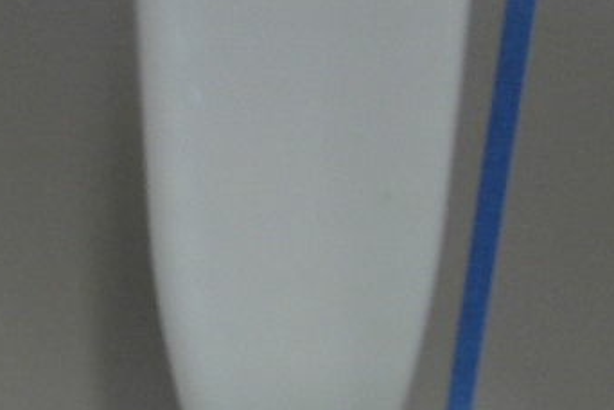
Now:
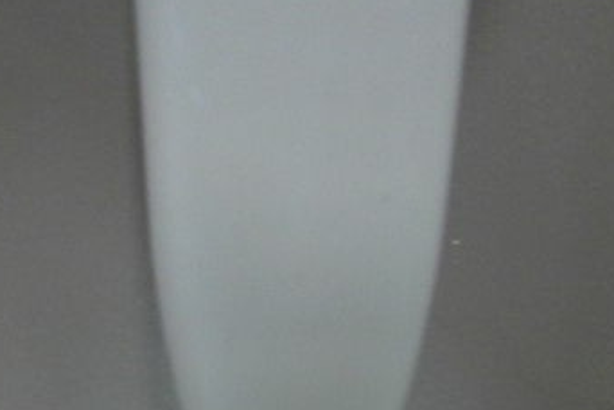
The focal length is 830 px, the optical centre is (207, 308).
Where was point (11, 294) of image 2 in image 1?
out of view
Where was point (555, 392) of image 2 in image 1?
out of view
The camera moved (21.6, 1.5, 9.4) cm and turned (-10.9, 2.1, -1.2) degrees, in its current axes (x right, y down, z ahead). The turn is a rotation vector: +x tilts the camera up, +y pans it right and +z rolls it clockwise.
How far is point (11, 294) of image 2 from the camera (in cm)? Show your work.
In image 1: out of view, so can't triangulate
Depth by eye ≈ 25.8 cm
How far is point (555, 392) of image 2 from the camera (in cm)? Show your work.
In image 1: out of view, so can't triangulate
Depth by eye ≈ 26.2 cm
